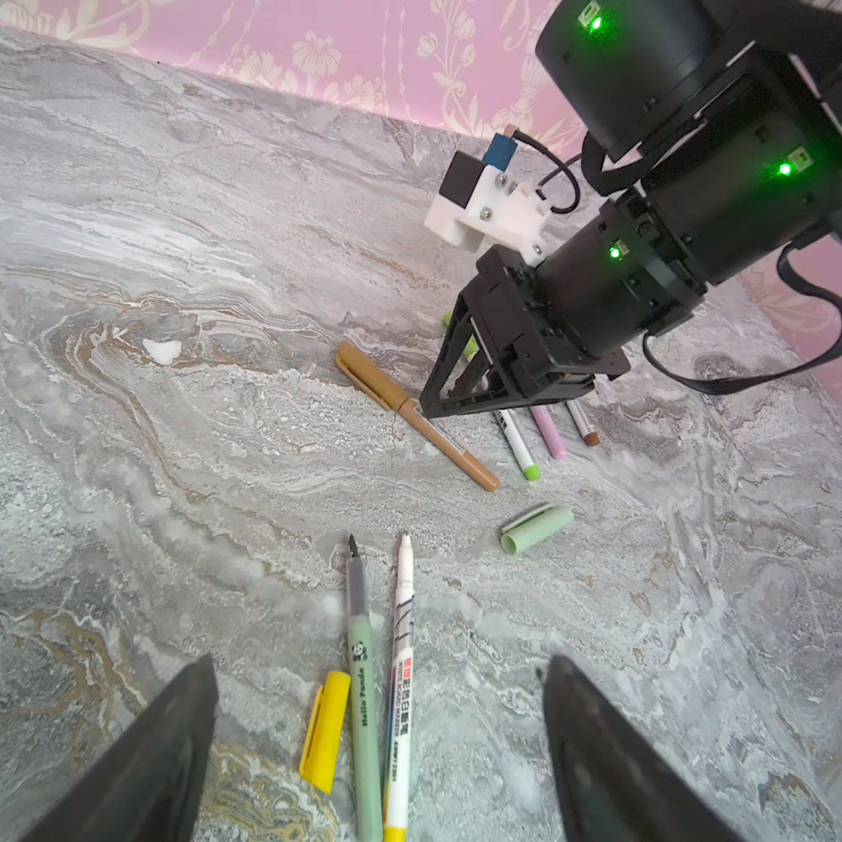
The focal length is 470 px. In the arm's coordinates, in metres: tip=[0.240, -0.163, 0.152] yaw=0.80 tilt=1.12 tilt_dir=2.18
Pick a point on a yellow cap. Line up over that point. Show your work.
Yellow cap: pixel (324, 732)
Spot straight below the gripper: (257, 734)
Gap right in the image ≈ 0.028 m
Gap up in the image ≈ 0.000 m
Image right, in the arm's axes = (cos(yaw), sin(yaw)) = (cos(0.80), sin(0.80)) = (0.697, 0.717)
Image up, in the arm's axes = (-sin(yaw), cos(yaw)) = (-0.717, 0.697)
Move = gap right × image right + gap up × image up = 0.028 × (0.697, 0.717) + 0.000 × (-0.717, 0.697) = (0.020, 0.020) m
Target = tip + move = (0.240, -0.163) + (0.020, 0.020) = (0.260, -0.143) m
Length of the move = √(0.020² + 0.020²) = 0.028 m
Already lined up (within 0.02 m)? 0.028 ≥ 0.02, so no
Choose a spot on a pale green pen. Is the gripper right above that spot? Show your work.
Pale green pen: pixel (363, 693)
Spot straight below the gripper: (257, 734)
Gap right in the image ≈ 0.044 m
Gap up in the image ≈ 0.015 m
Image right, in the arm's axes = (cos(yaw), sin(yaw)) = (cos(0.80), sin(0.80)) = (0.697, 0.717)
Image up, in the arm's axes = (-sin(yaw), cos(yaw)) = (-0.717, 0.697)
Move = gap right × image right + gap up × image up = 0.044 × (0.697, 0.717) + 0.015 × (-0.717, 0.697) = (0.020, 0.042) m
Target = tip + move = (0.240, -0.163) + (0.020, 0.042) = (0.260, -0.121) m
Length of the move = √(0.020² + 0.042²) = 0.047 m
Lined up (within 0.02 m)? 0.047 ≥ 0.02, so no
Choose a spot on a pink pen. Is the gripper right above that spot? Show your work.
Pink pen: pixel (546, 433)
Spot straight below the gripper: (257, 734)
Gap right in the image ≈ 0.187 m
Gap up in the image ≈ 0.178 m
Image right, in the arm's axes = (cos(yaw), sin(yaw)) = (cos(0.80), sin(0.80)) = (0.697, 0.717)
Image up, in the arm's axes = (-sin(yaw), cos(yaw)) = (-0.717, 0.697)
Move = gap right × image right + gap up × image up = 0.187 × (0.697, 0.717) + 0.178 × (-0.717, 0.697) = (0.003, 0.258) m
Target = tip + move = (0.240, -0.163) + (0.003, 0.258) = (0.243, 0.095) m
Length of the move = √(0.003² + 0.258²) = 0.258 m
Lined up (within 0.02 m)? 0.258 ≥ 0.02, so no
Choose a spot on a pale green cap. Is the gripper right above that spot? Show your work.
Pale green cap: pixel (535, 529)
Spot straight below the gripper: (257, 734)
Gap right in the image ≈ 0.156 m
Gap up in the image ≈ 0.102 m
Image right, in the arm's axes = (cos(yaw), sin(yaw)) = (cos(0.80), sin(0.80)) = (0.697, 0.717)
Image up, in the arm's axes = (-sin(yaw), cos(yaw)) = (-0.717, 0.697)
Move = gap right × image right + gap up × image up = 0.156 × (0.697, 0.717) + 0.102 × (-0.717, 0.697) = (0.036, 0.183) m
Target = tip + move = (0.240, -0.163) + (0.036, 0.183) = (0.276, 0.020) m
Length of the move = √(0.036² + 0.183²) = 0.187 m
Lined up (within 0.02 m)? 0.187 ≥ 0.02, so no
